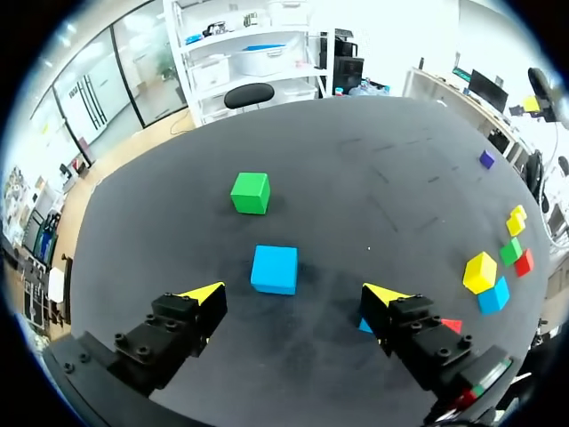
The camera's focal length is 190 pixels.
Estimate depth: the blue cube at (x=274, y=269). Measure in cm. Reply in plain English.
The range from the camera to the blue cube at (x=274, y=269) is 12.4cm.
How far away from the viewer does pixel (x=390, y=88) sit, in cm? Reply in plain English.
Pixel (x=390, y=88) lies at roughly 133.7cm from the camera.
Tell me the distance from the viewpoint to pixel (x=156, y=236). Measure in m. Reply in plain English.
The estimated depth of pixel (x=156, y=236) from the camera is 0.175m.
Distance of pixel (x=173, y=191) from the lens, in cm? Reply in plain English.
The camera sees pixel (x=173, y=191) at a depth of 21.3cm.
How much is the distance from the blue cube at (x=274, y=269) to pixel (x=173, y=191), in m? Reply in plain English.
The segment joining the blue cube at (x=274, y=269) and pixel (x=173, y=191) has a length of 0.185m.
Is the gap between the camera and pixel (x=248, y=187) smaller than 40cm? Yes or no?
Yes
